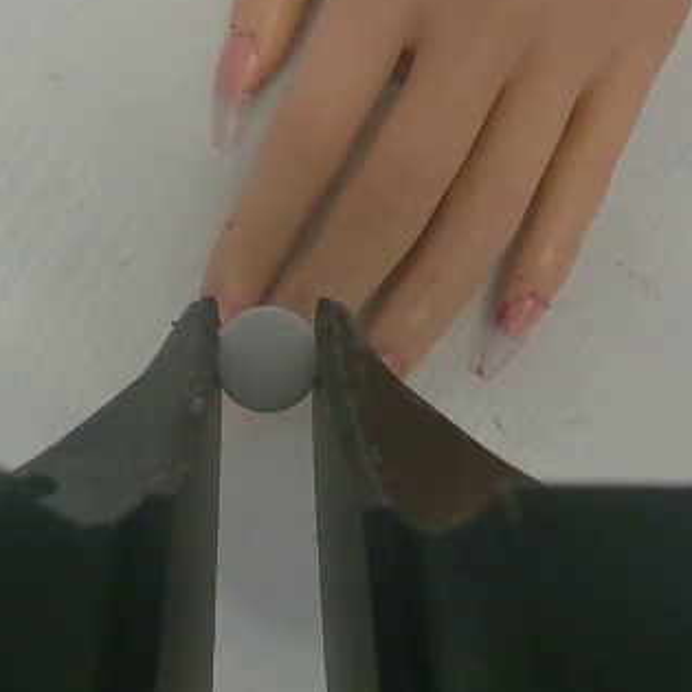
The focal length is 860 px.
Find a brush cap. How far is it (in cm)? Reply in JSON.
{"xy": [269, 356], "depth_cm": 12.6}
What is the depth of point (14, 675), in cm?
3.6
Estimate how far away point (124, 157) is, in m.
0.188
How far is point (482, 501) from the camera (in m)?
0.069
